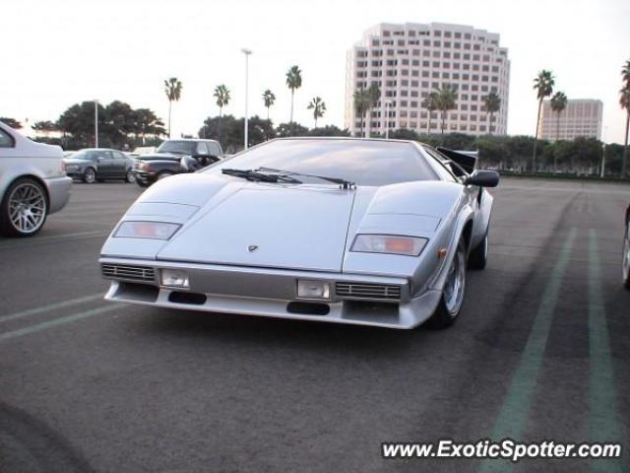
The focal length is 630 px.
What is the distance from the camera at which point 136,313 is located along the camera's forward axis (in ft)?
13.1

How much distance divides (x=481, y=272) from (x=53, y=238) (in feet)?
16.1

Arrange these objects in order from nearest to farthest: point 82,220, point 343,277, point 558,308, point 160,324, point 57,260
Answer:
point 343,277
point 160,324
point 558,308
point 57,260
point 82,220

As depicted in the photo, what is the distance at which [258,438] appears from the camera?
7.54 feet

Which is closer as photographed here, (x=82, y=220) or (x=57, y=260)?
(x=57, y=260)

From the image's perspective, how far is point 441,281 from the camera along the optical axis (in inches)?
135

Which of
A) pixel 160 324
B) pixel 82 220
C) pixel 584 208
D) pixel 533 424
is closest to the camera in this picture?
pixel 533 424

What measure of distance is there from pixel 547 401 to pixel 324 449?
1.12 meters

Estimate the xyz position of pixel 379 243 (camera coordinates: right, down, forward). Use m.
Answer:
(0.33, 0.04, 3.24)

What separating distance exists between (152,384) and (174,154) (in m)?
16.7

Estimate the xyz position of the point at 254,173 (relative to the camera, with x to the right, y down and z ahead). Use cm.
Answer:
(-41, -42, 420)

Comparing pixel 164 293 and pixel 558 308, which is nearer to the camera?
pixel 164 293

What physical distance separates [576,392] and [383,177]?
185cm

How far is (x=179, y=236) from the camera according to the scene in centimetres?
344

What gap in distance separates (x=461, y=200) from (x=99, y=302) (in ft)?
8.28

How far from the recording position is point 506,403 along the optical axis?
8.88 ft

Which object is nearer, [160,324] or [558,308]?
[160,324]

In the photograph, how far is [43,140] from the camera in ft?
210

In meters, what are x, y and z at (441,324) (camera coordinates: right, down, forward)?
(0.77, 0.54, 3.80)

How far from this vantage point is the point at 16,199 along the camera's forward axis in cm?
730

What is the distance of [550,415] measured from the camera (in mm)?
2598

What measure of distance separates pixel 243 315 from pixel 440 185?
149 cm

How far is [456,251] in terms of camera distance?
3973mm
